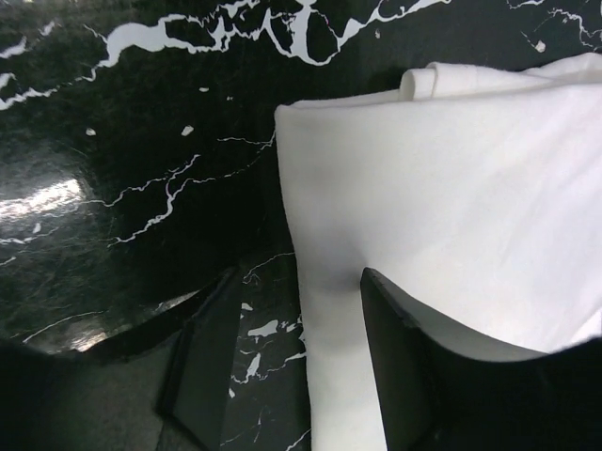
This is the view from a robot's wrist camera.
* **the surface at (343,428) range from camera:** 18.1cm.
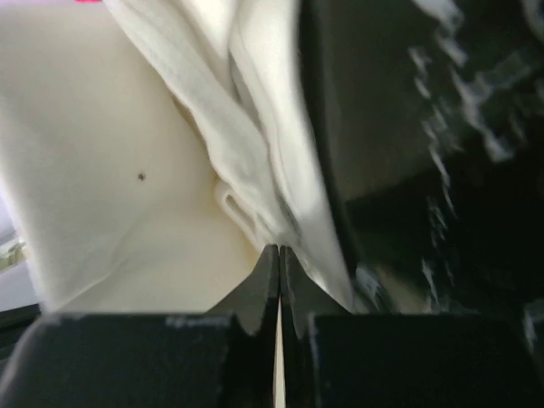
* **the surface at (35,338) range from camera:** 3.3cm.
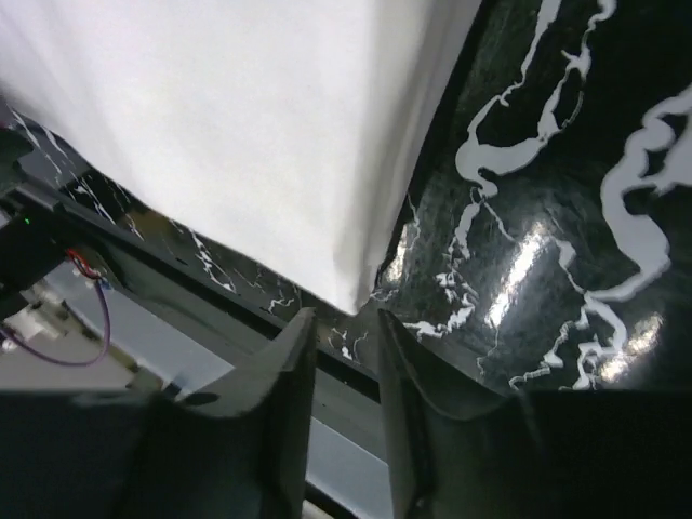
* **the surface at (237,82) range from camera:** 11.8cm.
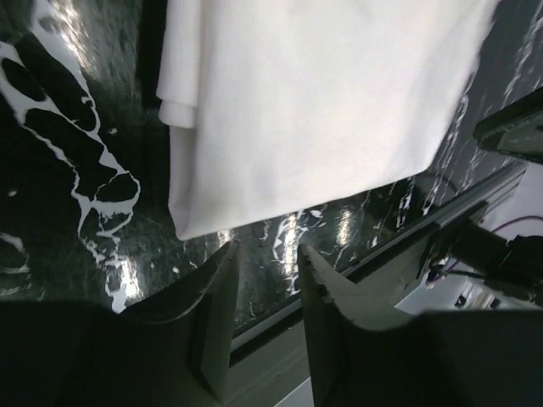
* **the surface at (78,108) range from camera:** 11.5cm.
